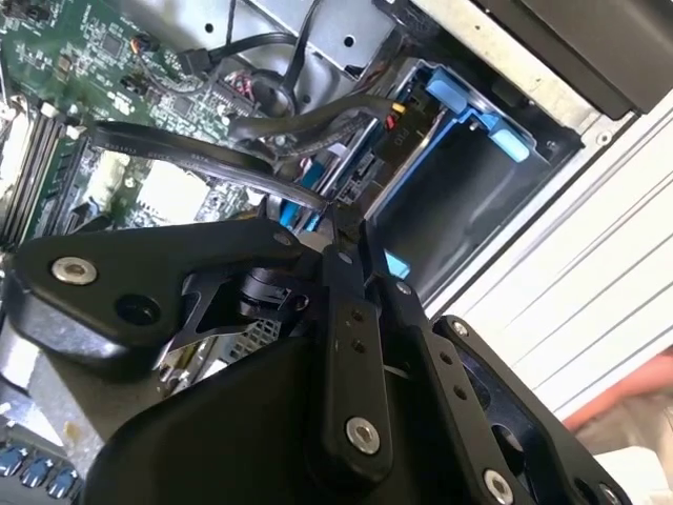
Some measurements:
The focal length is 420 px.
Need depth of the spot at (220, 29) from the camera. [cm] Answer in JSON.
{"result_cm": 28.8}

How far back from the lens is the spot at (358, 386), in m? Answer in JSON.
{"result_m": 0.073}

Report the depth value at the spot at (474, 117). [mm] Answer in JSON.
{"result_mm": 189}

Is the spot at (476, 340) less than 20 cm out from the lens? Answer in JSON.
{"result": true}

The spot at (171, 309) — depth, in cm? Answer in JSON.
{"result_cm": 7.2}

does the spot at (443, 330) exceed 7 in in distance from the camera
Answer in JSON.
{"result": false}

